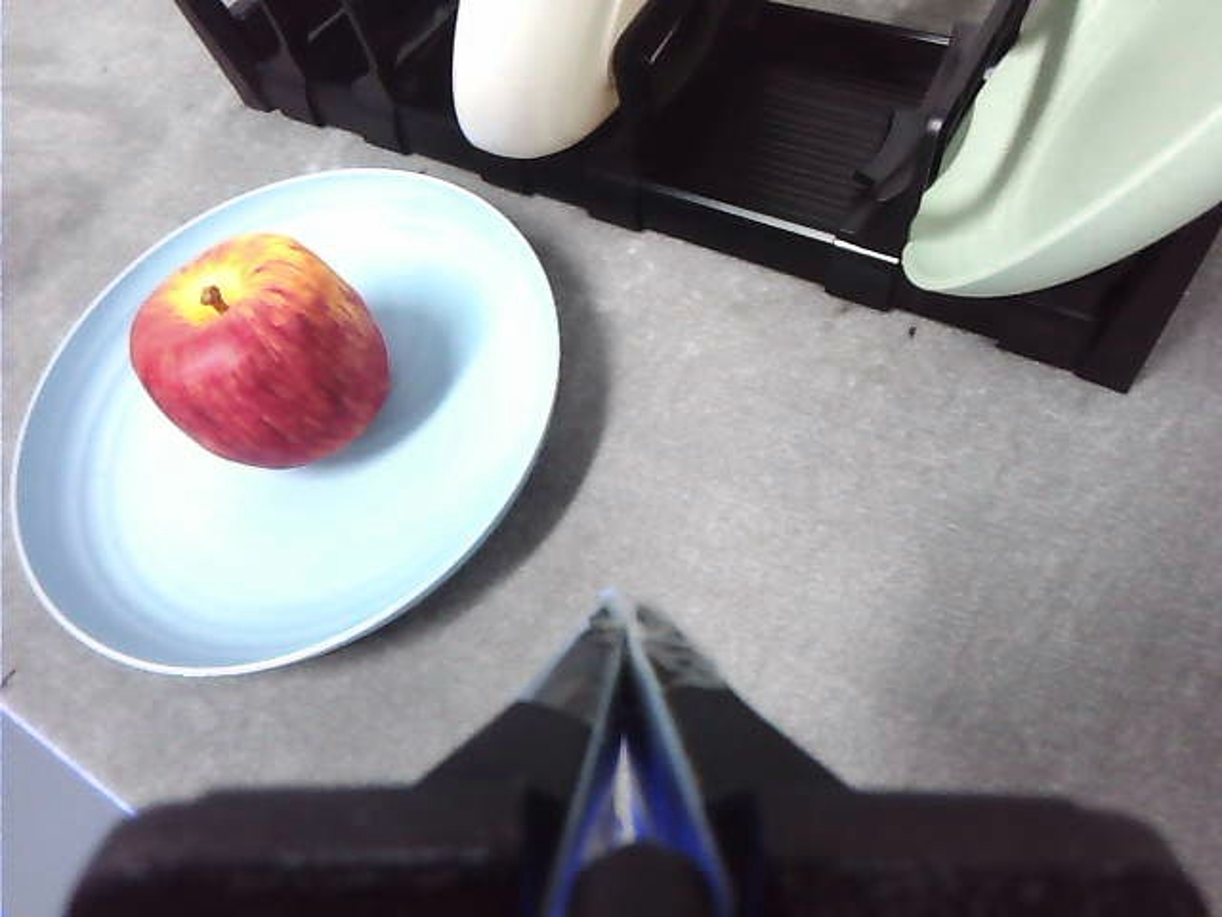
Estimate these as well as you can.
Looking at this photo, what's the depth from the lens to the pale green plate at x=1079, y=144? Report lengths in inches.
about 10.5 inches
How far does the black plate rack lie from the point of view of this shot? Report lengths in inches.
about 13.2 inches
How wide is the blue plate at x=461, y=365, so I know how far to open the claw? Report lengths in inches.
about 7.7 inches
